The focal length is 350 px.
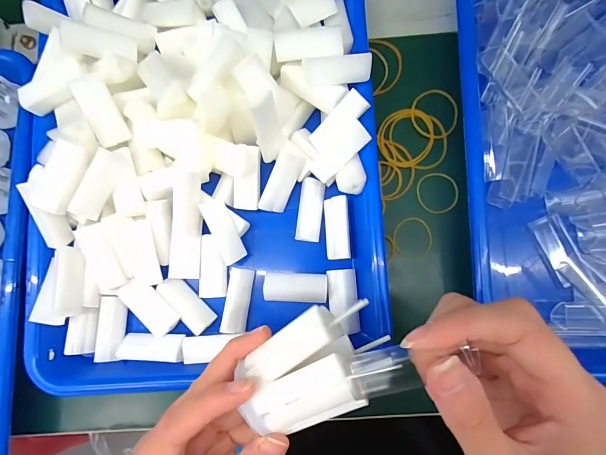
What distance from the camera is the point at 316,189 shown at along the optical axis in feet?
0.843

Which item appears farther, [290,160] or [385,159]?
[385,159]

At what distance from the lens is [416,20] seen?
0.294m

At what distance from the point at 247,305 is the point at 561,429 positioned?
187mm

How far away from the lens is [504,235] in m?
0.261

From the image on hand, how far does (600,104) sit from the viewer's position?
246mm

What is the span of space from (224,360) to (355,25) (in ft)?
0.803

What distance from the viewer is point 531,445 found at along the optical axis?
13.4cm

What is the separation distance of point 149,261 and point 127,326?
0.179 feet

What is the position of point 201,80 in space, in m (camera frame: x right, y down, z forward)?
(-0.065, -0.094, 0.223)

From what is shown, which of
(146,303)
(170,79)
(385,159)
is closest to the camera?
(170,79)

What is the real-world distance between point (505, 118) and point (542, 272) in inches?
4.72

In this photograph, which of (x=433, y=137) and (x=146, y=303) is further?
(x=433, y=137)

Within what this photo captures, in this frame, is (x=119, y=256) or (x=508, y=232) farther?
(x=508, y=232)

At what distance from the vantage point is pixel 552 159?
25.0 cm

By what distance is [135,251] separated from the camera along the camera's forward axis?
9.48 inches

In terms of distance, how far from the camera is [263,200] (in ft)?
0.818

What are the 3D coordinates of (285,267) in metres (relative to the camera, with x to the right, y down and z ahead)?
(-0.013, 0.030, 0.260)

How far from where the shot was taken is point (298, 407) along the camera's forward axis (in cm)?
15.5

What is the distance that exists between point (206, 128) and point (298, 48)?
0.265 feet

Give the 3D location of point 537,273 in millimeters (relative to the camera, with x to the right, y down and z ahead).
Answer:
(182, 36, 266)

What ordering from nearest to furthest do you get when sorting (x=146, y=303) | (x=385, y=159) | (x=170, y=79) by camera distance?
(x=170, y=79) < (x=146, y=303) < (x=385, y=159)

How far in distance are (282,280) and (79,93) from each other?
0.602ft
